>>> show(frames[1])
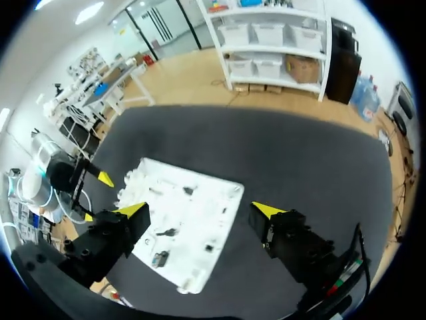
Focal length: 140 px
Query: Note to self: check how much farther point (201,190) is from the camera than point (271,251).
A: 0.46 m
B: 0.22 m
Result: B: 0.22 m
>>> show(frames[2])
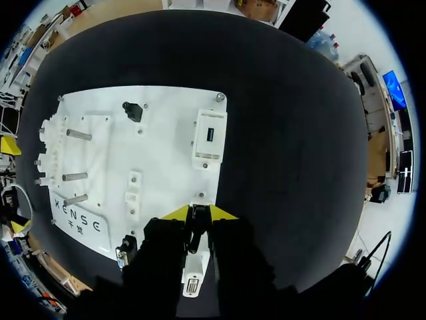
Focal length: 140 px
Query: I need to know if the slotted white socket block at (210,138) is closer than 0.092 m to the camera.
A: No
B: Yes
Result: A: No
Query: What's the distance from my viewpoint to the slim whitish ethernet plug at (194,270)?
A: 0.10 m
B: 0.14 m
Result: A: 0.10 m
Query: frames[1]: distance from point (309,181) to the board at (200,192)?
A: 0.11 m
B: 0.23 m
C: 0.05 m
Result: B: 0.23 m
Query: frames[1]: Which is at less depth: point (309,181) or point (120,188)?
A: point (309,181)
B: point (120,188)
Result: A: point (309,181)
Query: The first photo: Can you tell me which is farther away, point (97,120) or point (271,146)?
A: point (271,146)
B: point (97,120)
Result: B: point (97,120)
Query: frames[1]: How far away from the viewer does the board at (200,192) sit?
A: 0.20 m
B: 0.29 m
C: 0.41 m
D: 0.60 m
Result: B: 0.29 m
